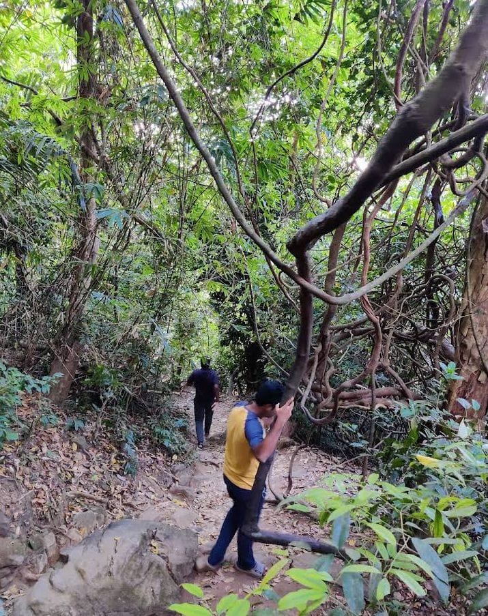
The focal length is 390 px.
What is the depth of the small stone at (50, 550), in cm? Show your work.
Endpoints: (47, 532), (55, 563)
Physical span ≈ 25.6 cm
Apparent span = √((55 - 47)² + (563 - 532)²) = 32 px
Depth = focal length × physical span / apparent span = 390 × 25.6 / 32 = 312.0 cm
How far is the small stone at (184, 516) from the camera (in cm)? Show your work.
Endpoints: (171, 517), (197, 517)
Physical span ≈ 26.3 cm
Apparent span = 197 - 171 = 26 px
Depth = focal length × physical span / apparent span = 390 × 26.3 / 26 = 394.5 cm
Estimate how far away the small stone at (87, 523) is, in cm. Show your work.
Endpoints: (73, 522), (98, 522)
Physical span ≈ 22.5 cm
Apparent span = 98 - 73 = 25 px
Depth = focal length × physical span / apparent span = 390 × 22.5 / 25 = 351.0 cm
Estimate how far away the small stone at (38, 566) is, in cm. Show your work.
Endpoints: (41, 552), (35, 581)
Physical span ≈ 22.1 cm
Apparent span = √((41 - 35)² + (581 - 552)²) = 30 px
Depth = focal length × physical span / apparent span = 390 × 22.1 / 30 = 287.3 cm
